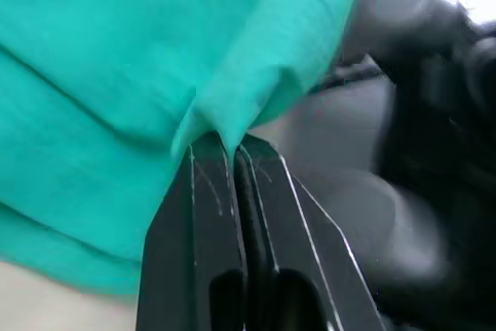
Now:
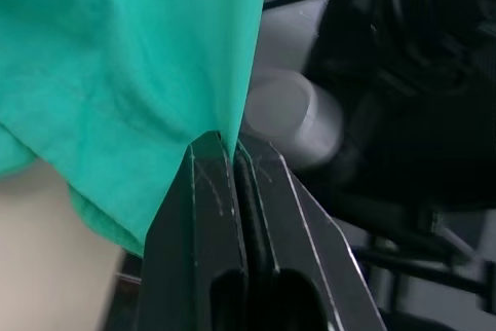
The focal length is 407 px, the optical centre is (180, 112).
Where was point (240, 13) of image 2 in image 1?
moved
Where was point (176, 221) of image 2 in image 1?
on the gripper
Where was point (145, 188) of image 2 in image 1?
out of view
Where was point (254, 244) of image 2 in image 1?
on the gripper
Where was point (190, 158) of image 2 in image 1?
on the gripper
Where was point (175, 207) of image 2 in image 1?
on the gripper
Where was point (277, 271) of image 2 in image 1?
on the gripper
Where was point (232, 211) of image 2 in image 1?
on the gripper
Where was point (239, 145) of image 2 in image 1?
on the gripper
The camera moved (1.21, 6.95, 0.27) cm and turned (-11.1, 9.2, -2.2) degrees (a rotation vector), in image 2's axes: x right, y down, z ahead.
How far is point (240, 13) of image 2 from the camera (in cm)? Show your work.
Same point in image 1: it moved, so can't triangulate
Estimated depth ≈ 8.6 cm
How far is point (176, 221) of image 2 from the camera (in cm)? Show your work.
Same point in image 1: it moves with the camera, so can't triangulate
Estimated depth ≈ 6.3 cm
